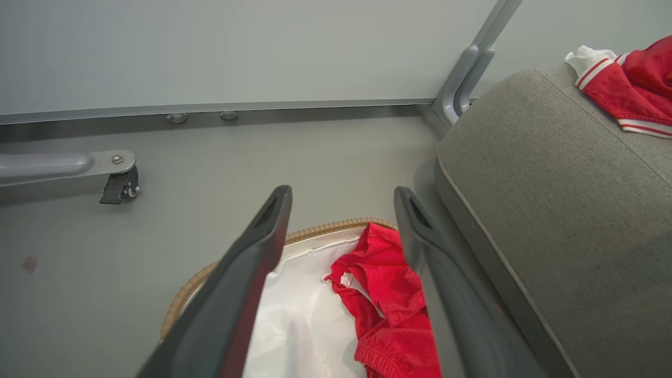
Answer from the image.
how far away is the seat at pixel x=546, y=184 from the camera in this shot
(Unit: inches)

13.3 inches

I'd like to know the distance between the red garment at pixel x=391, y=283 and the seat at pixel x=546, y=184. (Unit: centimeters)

24.5 centimeters

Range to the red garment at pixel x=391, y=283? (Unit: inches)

12.8 inches

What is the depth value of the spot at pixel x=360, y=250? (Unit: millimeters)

353 millimeters

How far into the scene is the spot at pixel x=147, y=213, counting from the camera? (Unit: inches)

16.7 inches

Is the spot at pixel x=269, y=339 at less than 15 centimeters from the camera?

no

